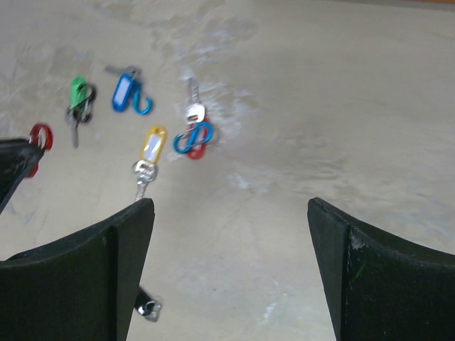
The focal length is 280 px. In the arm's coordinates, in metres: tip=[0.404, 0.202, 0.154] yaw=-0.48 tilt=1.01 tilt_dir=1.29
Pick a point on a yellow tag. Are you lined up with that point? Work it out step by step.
Yellow tag: pixel (155, 138)
Going straight down, the gripper lands at: (273, 201)
Offset right in the picture ≈ -0.133 m
Offset up in the picture ≈ 0.072 m
Picture right, in the arm's axes = (cos(yaw), sin(yaw)) = (cos(-0.48), sin(-0.48)) = (0.887, -0.462)
Picture up, in the arm's axes = (-sin(yaw), cos(yaw)) = (0.462, 0.887)
Move = offset right * picture right + offset up * picture up = -0.133 * (0.887, -0.462) + 0.072 * (0.462, 0.887) = (-0.085, 0.125) m
Goal = tip + move = (0.404, 0.202) + (-0.085, 0.125) = (0.319, 0.327) m
Length of the move = sqrt((-0.085)^2 + 0.125^2) = 0.151 m
Lined up (within 0.02 m)? 0.151 >= 0.02, so no
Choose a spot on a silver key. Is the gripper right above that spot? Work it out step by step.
Silver key: pixel (146, 170)
Going straight down, the gripper lands at: (273, 201)
Offset right in the picture ≈ -0.145 m
Offset up in the picture ≈ 0.035 m
Picture right, in the arm's axes = (cos(yaw), sin(yaw)) = (cos(-0.48), sin(-0.48)) = (0.887, -0.462)
Picture up, in the arm's axes = (-sin(yaw), cos(yaw)) = (0.462, 0.887)
Move = offset right * picture right + offset up * picture up = -0.145 * (0.887, -0.462) + 0.035 * (0.462, 0.887) = (-0.112, 0.098) m
Goal = tip + move = (0.404, 0.202) + (-0.112, 0.098) = (0.292, 0.300) m
Length of the move = sqrt((-0.112)^2 + 0.098^2) = 0.149 m
Lined up (within 0.02 m)? 0.149 >= 0.02, so no
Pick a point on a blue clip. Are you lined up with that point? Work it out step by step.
Blue clip: pixel (193, 131)
Going straight down, the gripper lands at: (273, 201)
Offset right in the picture ≈ -0.082 m
Offset up in the picture ≈ 0.075 m
Picture right, in the arm's axes = (cos(yaw), sin(yaw)) = (cos(-0.48), sin(-0.48)) = (0.887, -0.462)
Picture up, in the arm's axes = (-sin(yaw), cos(yaw)) = (0.462, 0.887)
Move = offset right * picture right + offset up * picture up = -0.082 * (0.887, -0.462) + 0.075 * (0.462, 0.887) = (-0.038, 0.104) m
Goal = tip + move = (0.404, 0.202) + (-0.038, 0.104) = (0.366, 0.306) m
Length of the move = sqrt((-0.038)^2 + 0.104^2) = 0.111 m
Lined up (within 0.02 m)? 0.111 >= 0.02, so no
